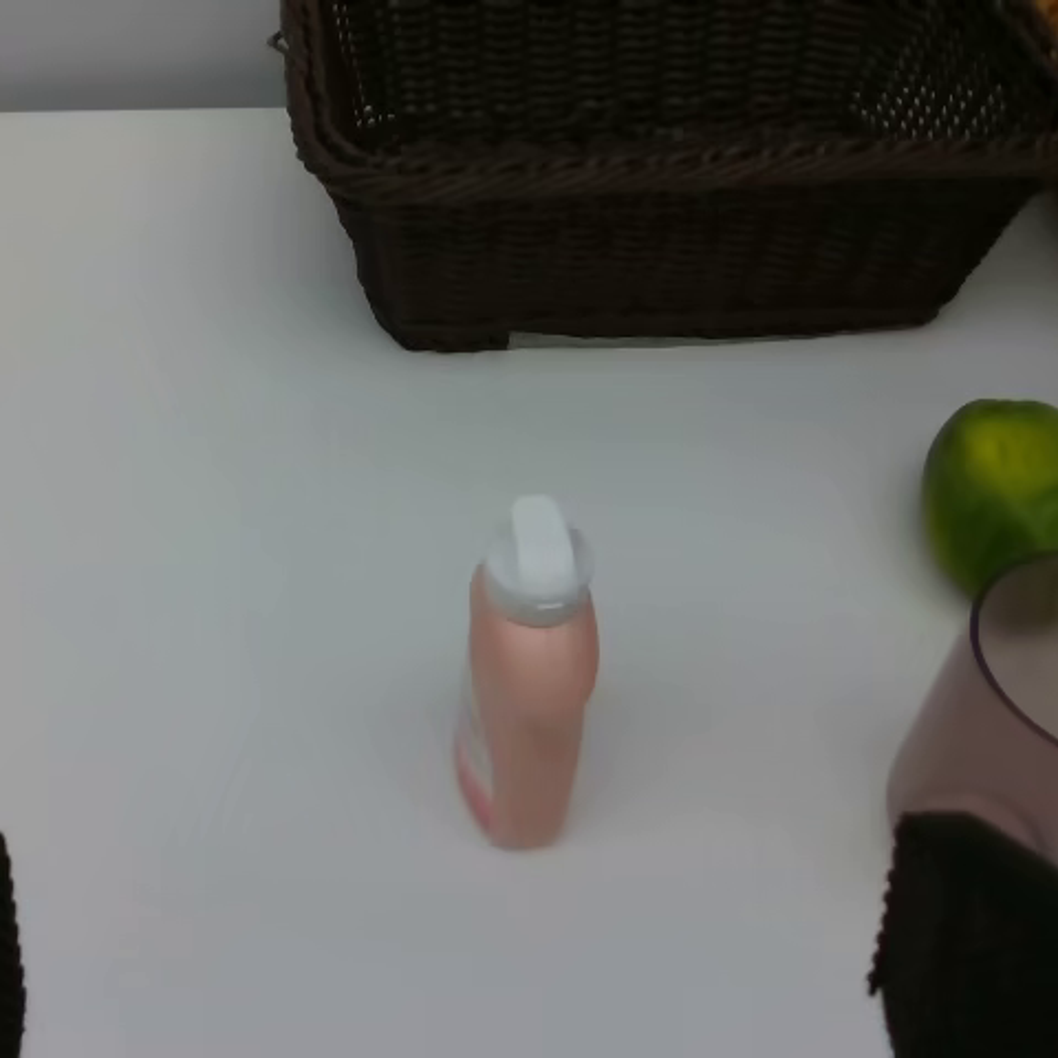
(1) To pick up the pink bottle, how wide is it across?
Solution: 3.3 cm.
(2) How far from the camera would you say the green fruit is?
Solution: 43.6 cm.
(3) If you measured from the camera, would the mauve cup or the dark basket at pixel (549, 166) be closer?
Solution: The mauve cup.
